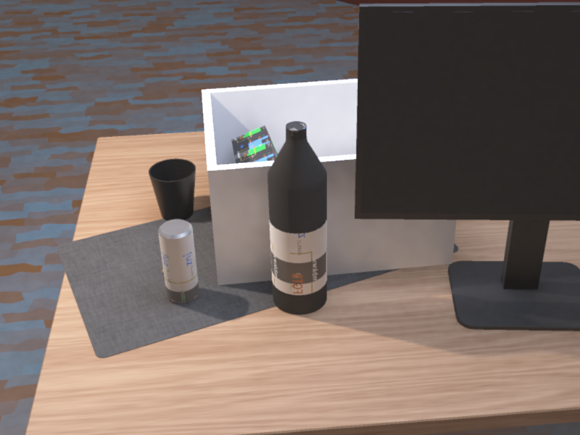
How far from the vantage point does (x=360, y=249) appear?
4.478 ft

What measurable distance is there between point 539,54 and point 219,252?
0.577m

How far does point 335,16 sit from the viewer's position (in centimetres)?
481.2

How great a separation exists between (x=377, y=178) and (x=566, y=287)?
0.378 meters

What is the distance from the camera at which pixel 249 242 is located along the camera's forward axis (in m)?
1.331

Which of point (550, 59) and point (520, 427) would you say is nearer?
point (550, 59)

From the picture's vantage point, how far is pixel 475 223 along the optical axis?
1509mm

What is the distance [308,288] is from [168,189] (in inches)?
14.28

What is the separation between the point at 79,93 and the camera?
3984 millimetres

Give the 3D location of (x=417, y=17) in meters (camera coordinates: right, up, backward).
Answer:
(0.167, 0.263, -1.081)

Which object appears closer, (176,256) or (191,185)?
(176,256)

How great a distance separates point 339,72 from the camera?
4.114 m

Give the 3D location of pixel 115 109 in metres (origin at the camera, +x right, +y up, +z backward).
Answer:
(-0.810, 0.500, -3.816)

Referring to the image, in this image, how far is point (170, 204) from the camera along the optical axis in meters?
1.509

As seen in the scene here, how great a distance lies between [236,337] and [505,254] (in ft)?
1.466

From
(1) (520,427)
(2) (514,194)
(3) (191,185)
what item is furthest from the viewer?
(1) (520,427)

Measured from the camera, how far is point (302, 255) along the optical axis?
48.76 inches

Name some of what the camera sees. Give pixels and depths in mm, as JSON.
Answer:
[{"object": "bottle", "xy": [298, 225], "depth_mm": 1208}]
